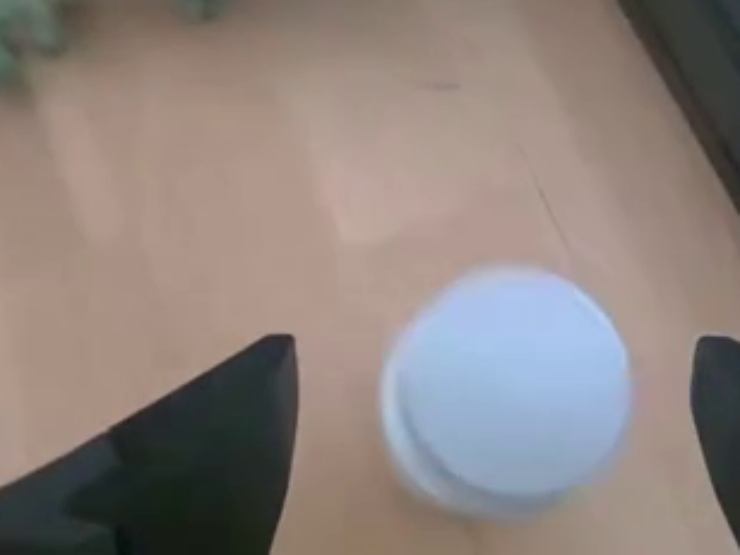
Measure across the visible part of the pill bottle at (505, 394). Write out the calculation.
True size ≈ 3.9 cm
Edges: (505, 267), (505, 517)
Apparent size = 517 - 267 = 250 px
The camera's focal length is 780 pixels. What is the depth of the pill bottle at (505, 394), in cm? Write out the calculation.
Distance = focal length × true size / apparent size = 780 × 3.9 / 250 = 12.2 cm
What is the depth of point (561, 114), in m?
0.211
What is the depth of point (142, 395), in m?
0.182
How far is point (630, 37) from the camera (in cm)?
22.0
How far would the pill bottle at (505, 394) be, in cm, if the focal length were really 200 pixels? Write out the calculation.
Distance = focal length × true size / apparent size = 200 × 3.9 / 250 = 3.1 cm
